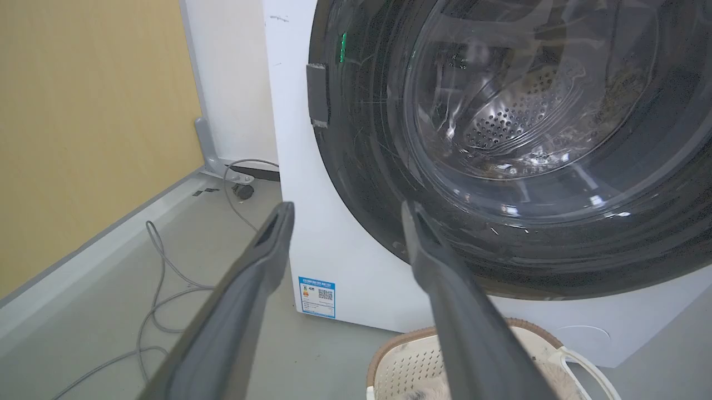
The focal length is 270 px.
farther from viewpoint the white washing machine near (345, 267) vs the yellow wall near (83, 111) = The yellow wall
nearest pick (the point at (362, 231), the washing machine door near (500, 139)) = The washing machine door near (500, 139)
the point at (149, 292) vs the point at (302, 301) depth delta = 3.7 inches
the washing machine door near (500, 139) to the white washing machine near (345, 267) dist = 11.8 inches
